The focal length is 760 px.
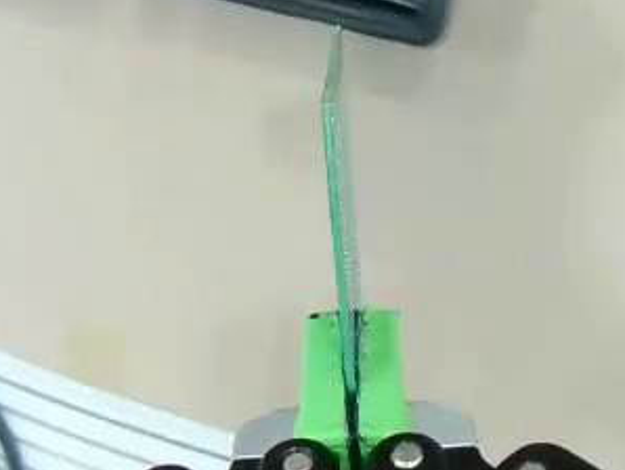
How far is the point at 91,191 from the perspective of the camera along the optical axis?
38.2 cm

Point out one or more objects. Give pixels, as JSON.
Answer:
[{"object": "BCB", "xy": [334, 175]}]

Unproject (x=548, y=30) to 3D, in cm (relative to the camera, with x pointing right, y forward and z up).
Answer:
(10.5, 31.9, 9.1)

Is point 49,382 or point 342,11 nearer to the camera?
point 342,11

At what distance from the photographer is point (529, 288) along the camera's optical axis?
0.361 meters

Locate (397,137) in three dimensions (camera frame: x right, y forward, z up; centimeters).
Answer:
(3.9, 34.7, 4.5)

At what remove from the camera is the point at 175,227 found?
1.249ft

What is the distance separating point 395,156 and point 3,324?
0.248 metres

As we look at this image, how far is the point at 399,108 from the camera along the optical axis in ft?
1.124

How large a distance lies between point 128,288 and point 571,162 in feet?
0.767

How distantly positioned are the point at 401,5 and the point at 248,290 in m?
0.160

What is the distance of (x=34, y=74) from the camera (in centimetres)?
36.7

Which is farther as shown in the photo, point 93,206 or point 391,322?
point 93,206

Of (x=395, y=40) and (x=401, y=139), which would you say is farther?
(x=401, y=139)

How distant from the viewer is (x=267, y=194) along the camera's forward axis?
367 millimetres

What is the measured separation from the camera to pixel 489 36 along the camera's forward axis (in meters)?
0.325

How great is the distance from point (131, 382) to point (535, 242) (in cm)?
23.3

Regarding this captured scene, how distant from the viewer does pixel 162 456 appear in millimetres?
618
